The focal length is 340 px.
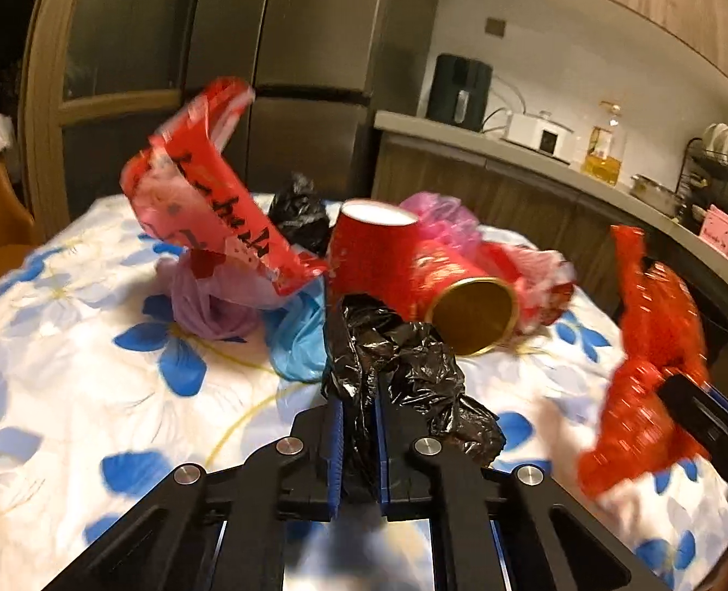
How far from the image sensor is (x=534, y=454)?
0.557 ft

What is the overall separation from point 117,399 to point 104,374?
0.023 meters

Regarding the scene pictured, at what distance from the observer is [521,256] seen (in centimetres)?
23.9

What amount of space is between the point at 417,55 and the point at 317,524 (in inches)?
56.34

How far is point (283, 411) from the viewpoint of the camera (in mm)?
165

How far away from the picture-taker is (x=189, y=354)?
17.9cm

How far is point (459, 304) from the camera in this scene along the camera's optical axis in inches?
9.03

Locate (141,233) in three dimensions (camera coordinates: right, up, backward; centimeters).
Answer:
(-25.0, 7.1, -30.8)

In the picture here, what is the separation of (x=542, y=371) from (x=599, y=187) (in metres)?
0.826

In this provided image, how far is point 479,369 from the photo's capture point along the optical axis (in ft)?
0.742

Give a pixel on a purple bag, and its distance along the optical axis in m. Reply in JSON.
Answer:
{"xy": [210, 302], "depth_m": 0.196}

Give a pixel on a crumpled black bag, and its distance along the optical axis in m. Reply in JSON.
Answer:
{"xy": [417, 369], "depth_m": 0.120}

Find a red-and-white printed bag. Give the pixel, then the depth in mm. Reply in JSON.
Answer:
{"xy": [210, 217], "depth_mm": 142}

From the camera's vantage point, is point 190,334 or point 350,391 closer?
point 350,391

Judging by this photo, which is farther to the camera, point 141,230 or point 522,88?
point 522,88

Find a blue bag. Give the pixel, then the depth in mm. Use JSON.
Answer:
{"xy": [303, 337], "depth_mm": 196}

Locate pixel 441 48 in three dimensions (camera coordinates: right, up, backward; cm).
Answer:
(34.8, 110.4, -114.7)

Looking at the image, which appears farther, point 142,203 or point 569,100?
point 569,100

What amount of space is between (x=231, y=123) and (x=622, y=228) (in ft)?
0.797

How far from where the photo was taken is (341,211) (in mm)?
200

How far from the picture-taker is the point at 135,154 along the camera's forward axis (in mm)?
922

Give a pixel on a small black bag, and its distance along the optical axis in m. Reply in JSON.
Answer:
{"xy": [299, 217], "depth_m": 0.251}

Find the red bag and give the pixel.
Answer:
(650, 346)
